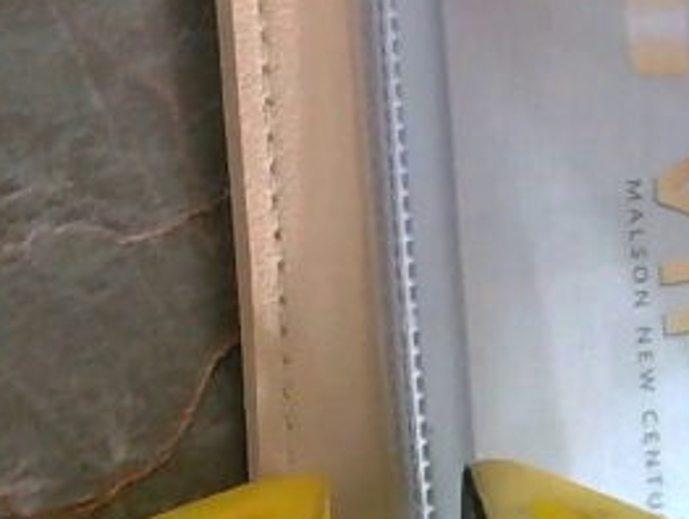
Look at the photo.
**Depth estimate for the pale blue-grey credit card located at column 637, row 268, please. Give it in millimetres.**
About 108 mm.

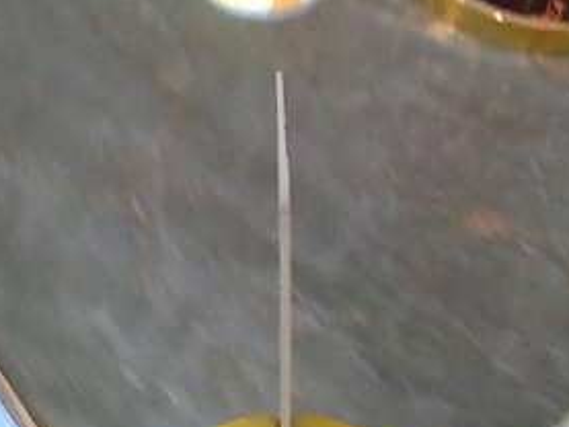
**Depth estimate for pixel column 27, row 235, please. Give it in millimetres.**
About 336 mm.

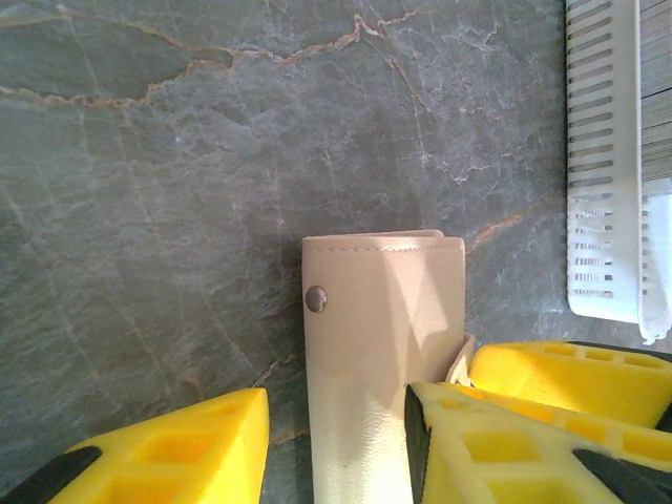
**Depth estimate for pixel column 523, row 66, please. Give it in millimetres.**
About 226 mm.

